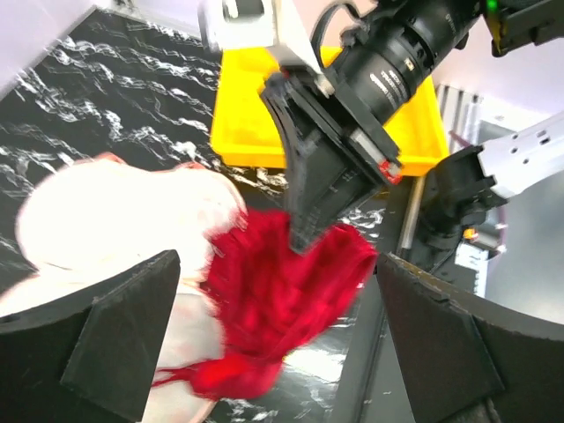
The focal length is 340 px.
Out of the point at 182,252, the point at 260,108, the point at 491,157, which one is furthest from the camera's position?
the point at 260,108

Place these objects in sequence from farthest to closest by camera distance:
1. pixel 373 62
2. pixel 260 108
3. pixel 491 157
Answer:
pixel 260 108 → pixel 491 157 → pixel 373 62

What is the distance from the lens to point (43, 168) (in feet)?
1.800

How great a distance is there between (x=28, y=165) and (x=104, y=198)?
0.156m

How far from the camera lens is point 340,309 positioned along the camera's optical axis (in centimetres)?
29.6

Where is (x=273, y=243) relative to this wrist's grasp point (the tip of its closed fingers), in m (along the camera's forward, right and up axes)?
(0.109, -0.005, -0.002)

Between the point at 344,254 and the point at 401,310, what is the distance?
0.507 feet

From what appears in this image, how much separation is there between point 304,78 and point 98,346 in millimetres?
177

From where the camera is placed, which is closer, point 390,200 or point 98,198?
point 98,198

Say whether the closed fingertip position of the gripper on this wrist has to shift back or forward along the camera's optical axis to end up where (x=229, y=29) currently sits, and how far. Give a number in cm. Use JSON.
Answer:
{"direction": "forward", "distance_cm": 3.4}

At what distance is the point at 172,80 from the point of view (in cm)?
65.2

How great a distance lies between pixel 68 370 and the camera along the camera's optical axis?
0.073 metres

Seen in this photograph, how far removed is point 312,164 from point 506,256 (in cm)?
45.8

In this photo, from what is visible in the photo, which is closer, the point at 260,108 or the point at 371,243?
the point at 371,243

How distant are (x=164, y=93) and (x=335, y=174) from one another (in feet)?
1.668

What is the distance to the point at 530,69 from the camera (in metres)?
0.613

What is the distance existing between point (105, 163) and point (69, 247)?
5.30 inches

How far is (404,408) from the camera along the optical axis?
1.418 feet

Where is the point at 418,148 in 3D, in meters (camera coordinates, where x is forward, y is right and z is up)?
(0.608, 0.240, 0.118)

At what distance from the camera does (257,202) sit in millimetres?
549

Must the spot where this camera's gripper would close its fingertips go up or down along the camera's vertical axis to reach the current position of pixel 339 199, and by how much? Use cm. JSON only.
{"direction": "up", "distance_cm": 3.1}

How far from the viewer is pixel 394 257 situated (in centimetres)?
13.3

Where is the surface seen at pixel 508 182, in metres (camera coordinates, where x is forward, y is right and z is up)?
(0.395, 0.261, 0.037)

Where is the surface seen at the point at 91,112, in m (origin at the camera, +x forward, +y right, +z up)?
(0.606, -0.342, 0.182)

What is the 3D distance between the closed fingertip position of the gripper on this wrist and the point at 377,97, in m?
0.132

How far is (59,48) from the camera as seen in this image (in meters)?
0.669

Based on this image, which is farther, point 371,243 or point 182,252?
point 371,243
